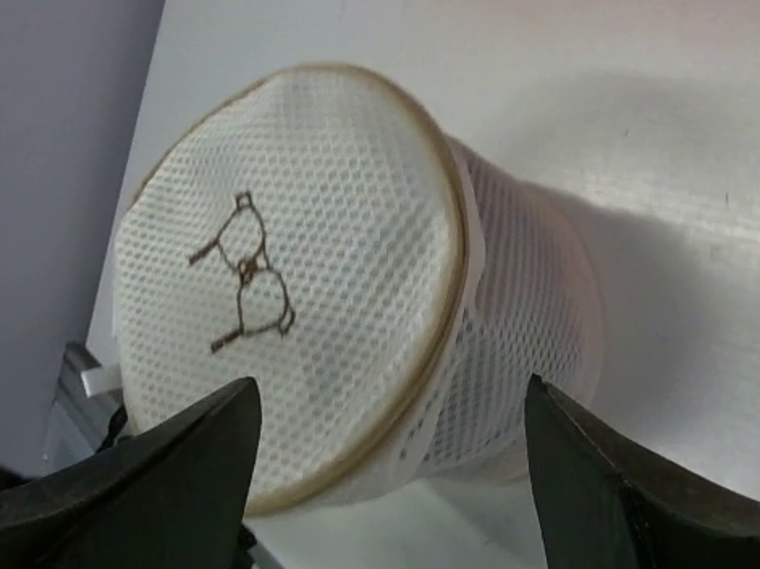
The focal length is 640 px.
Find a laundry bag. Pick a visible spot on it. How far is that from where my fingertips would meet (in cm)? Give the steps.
Where the fingertips would meet: pixel (389, 394), depth: about 14.9 cm
Laundry bag: pixel (319, 270), depth: about 20.6 cm
Ahead = object depth - fingertip depth = 20.6 - 14.9 = 5.7 cm
Right of the fingertips: about -2.5 cm
Down from the fingertips: about -3.3 cm
Distance = sqrt(ahead^2 + right^2 + down^2) = sqrt(5.7^2 + (-2.5)^2 + (-3.3)^2) = 7.0 cm
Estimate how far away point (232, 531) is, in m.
0.127
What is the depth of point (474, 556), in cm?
32.6
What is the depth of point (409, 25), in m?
0.392
